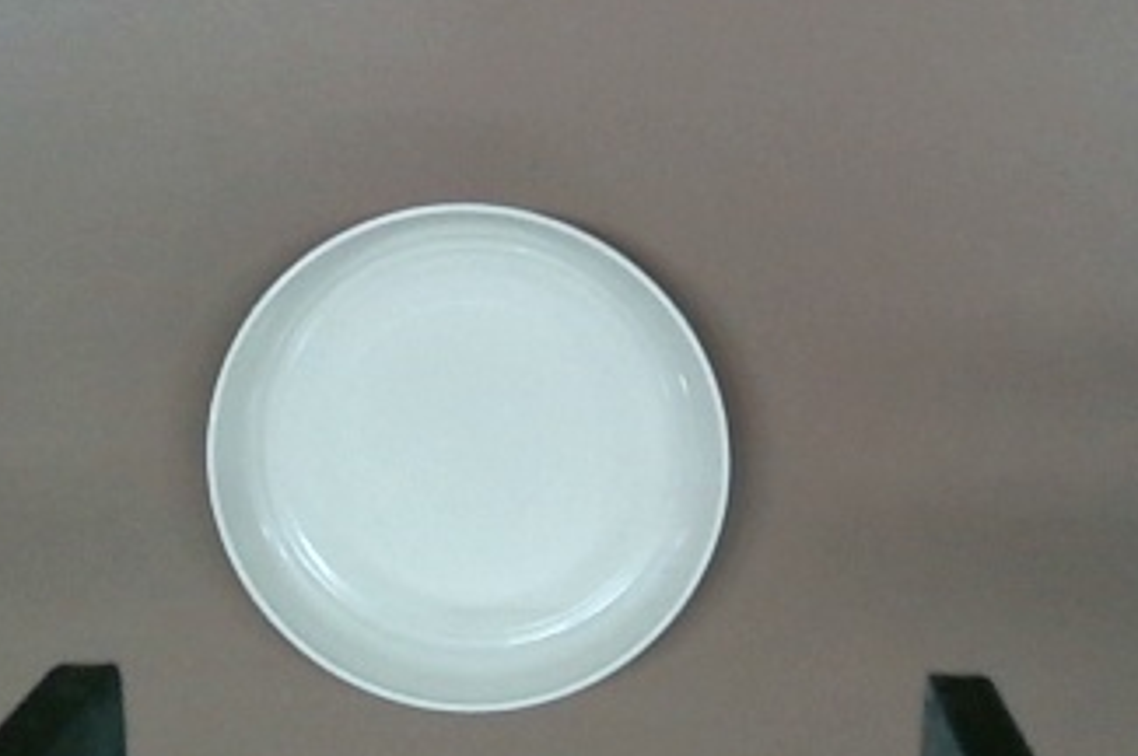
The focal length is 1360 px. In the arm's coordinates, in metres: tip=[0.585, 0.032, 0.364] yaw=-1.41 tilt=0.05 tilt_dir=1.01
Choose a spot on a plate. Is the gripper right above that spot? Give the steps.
Plate: pixel (463, 453)
Where the gripper would land: (622, 292)
Error right in the image ≈ -0.064 m
Error up in the image ≈ -0.066 m
Image right, in the arm's axes = (cos(yaw), sin(yaw)) = (cos(-1.41), sin(-1.41)) = (0.160, -0.987)
Image up, in the arm's axes = (-sin(yaw), cos(yaw)) = (0.987, 0.160)
Move = error right × image right + error up × image up = -0.064 × (0.160, -0.987) + (-0.066) × (0.987, 0.160) = (-0.075, 0.053) m
Target = tip + move = (0.585, 0.032) + (-0.075, 0.053) = (0.510, 0.085) m
Length of the move = √((-0.075)² + 0.053²) = 0.092 m
Lined up (within 0.02 m)? 0.092 ≥ 0.02, so no
